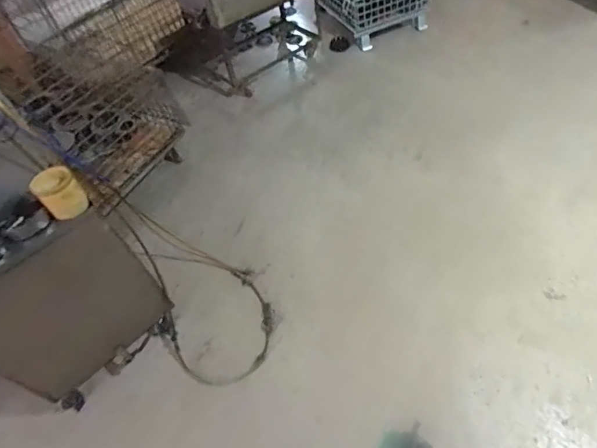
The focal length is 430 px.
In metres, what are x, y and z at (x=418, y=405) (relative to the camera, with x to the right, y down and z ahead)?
(0.430, 0.650, 1.485)

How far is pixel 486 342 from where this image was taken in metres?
1.55

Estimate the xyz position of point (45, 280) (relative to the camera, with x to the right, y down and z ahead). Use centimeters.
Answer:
(-74.9, 17.0, 135.4)

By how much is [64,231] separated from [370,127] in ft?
5.32

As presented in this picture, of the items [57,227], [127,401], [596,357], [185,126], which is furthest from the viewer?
[185,126]

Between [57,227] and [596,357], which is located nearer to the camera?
[57,227]

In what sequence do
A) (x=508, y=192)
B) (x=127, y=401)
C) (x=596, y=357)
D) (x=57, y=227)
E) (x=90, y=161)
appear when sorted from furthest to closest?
(x=90, y=161)
(x=508, y=192)
(x=127, y=401)
(x=596, y=357)
(x=57, y=227)

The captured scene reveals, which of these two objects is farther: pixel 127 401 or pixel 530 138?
pixel 530 138

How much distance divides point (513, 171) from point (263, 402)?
4.931 ft

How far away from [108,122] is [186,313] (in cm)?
104.0

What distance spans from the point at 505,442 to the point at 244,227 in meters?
1.34

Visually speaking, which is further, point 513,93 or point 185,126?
point 185,126

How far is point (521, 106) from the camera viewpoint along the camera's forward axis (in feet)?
6.50

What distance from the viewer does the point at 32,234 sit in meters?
1.23

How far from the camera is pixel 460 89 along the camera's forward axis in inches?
79.41

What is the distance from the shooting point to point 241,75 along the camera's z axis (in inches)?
110.96

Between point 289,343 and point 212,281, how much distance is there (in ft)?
1.50

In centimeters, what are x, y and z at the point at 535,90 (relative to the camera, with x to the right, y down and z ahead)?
(115.4, -65.2, 199.0)

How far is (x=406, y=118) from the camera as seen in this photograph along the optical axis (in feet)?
6.57

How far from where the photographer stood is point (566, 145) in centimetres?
189.4

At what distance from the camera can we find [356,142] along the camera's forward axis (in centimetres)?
237.2

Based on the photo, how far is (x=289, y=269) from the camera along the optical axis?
1.86 metres

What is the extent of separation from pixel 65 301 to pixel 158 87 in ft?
4.13
